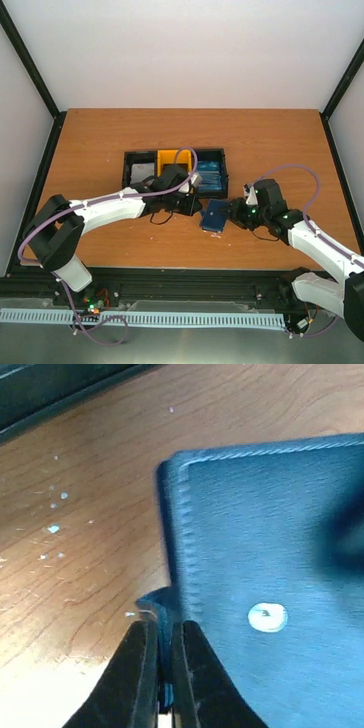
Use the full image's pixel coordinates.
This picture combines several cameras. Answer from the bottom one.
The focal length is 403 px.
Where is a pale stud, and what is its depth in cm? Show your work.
Location: (268, 617)
Edges: (247, 618), (287, 618)
Apparent span = 287 − 247 = 40 px
True span ≈ 1.2 cm
Depth = focal length × true span / apparent span = 403 × 1.2 / 40 = 12.1 cm
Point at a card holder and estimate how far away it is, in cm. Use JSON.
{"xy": [283, 560], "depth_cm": 11.5}
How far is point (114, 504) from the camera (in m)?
0.190
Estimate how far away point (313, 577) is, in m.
0.117
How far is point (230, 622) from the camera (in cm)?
11.2
